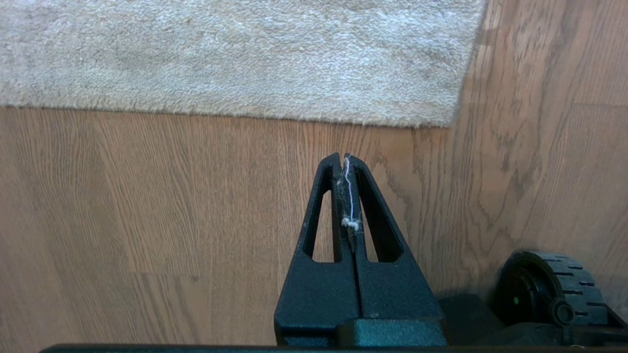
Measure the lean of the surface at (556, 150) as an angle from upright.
90°
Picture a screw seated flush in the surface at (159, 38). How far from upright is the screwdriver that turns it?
1°
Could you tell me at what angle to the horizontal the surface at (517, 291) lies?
89°
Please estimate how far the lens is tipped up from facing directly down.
23°
